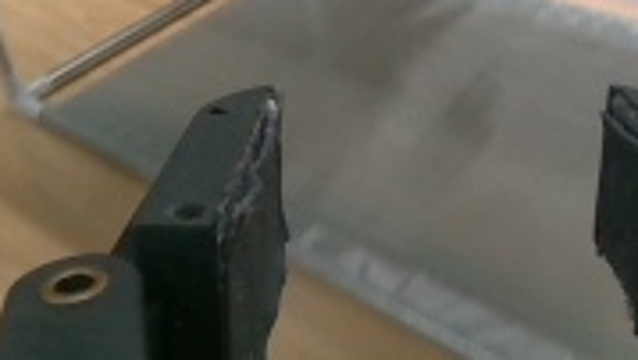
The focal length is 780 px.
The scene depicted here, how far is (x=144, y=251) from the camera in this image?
0.073 m

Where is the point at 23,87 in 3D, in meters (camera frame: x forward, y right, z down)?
(0.484, -0.179, -0.058)

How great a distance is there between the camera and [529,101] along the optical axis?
42.2 cm

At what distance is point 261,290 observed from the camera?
86 mm

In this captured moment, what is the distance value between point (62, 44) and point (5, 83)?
0.232ft

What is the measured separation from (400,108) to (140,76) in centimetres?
17.0

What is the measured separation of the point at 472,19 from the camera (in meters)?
0.491

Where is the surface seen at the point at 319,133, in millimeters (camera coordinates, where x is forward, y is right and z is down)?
(426, 1, -26)

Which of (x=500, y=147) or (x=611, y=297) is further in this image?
(x=500, y=147)

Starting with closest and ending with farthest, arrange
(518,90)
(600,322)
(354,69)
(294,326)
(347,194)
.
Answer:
(600,322) < (294,326) < (347,194) < (518,90) < (354,69)

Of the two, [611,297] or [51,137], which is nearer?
[611,297]

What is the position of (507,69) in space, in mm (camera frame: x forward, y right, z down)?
(447, 112, -65)

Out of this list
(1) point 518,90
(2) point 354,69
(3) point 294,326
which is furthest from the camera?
(2) point 354,69

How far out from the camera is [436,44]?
47.6 cm

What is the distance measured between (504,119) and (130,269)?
36.3cm

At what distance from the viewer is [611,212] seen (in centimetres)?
9.7

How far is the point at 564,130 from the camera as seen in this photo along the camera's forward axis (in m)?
0.400

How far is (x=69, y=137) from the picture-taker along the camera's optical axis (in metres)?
0.459

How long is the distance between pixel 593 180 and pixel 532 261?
2.43 inches

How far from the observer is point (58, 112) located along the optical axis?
0.471 m

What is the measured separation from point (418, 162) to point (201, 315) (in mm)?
332

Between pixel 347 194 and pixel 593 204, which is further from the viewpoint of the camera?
pixel 347 194

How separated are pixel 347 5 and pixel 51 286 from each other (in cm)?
47.4
